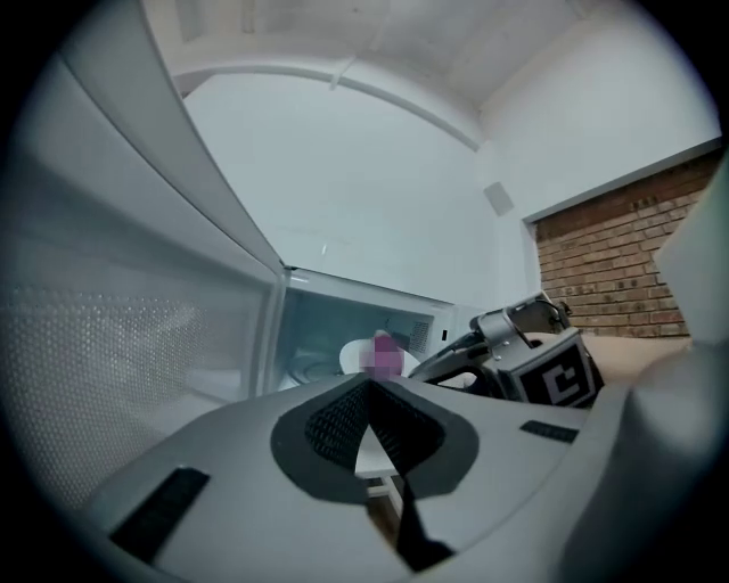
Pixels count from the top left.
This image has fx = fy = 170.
<question>the depth at the spot at pixel x=391, y=145? Roughly is fine.</question>
<answer>I'd estimate 79 cm.</answer>
<question>the depth at the spot at pixel x=316, y=186? Roughly is fine.</question>
<answer>I'd estimate 63 cm.</answer>
<question>the depth at the spot at pixel x=365, y=181? Roughly is fine.</question>
<answer>I'd estimate 70 cm.</answer>
<question>the depth at the spot at pixel x=500, y=228? Roughly is fine.</question>
<answer>I'd estimate 96 cm.</answer>
<question>the depth at the spot at pixel x=289, y=380? Roughly is fine.</question>
<answer>I'd estimate 28 cm.</answer>
<question>the depth at the spot at pixel x=502, y=286? Roughly is fine.</question>
<answer>I'd estimate 89 cm.</answer>
<question>How far is the spot at pixel x=300, y=349 from where the picture was taken? Roughly is fine.</question>
<answer>Close to 48 cm.</answer>
